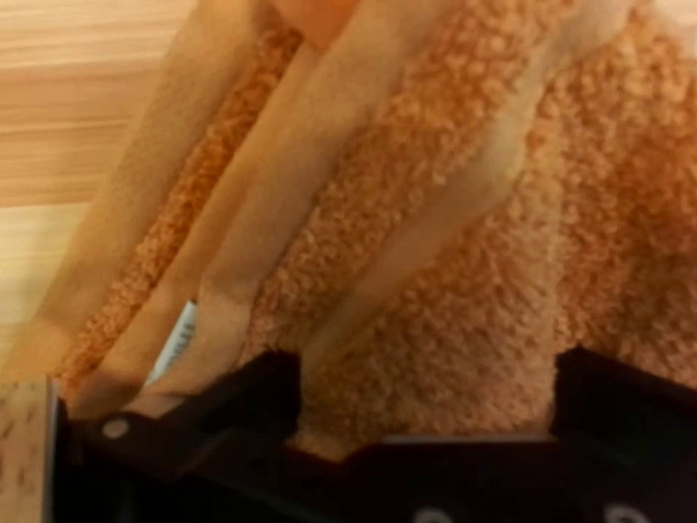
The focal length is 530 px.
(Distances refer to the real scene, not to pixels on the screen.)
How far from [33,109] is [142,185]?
2.9cm

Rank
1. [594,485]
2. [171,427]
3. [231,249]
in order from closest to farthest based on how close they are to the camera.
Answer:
[594,485]
[171,427]
[231,249]

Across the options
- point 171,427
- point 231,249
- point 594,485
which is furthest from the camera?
point 231,249

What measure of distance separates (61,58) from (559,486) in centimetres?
12.6

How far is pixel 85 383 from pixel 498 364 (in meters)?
0.097

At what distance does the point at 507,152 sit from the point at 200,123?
0.215 feet

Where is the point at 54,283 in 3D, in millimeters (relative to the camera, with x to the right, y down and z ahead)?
(-69, 5, 121)

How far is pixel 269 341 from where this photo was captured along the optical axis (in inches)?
4.96

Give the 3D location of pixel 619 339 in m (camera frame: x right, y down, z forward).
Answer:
(0.062, 0.018, 0.126)

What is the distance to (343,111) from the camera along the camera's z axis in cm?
11.3

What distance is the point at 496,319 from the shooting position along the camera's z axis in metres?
0.119

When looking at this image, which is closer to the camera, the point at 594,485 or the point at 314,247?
the point at 594,485

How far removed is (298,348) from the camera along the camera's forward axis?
0.419 ft

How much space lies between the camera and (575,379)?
12.1cm

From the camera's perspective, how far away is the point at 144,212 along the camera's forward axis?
0.118 meters

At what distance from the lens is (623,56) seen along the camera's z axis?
4.35 inches

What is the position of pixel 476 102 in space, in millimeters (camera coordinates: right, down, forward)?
(25, -32, 109)

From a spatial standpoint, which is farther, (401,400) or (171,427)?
(401,400)

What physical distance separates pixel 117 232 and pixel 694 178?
124mm

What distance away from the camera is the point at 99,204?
11.7cm

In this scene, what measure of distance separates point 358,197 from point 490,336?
0.139 feet

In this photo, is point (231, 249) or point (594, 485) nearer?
point (594, 485)

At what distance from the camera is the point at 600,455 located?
0.084 meters
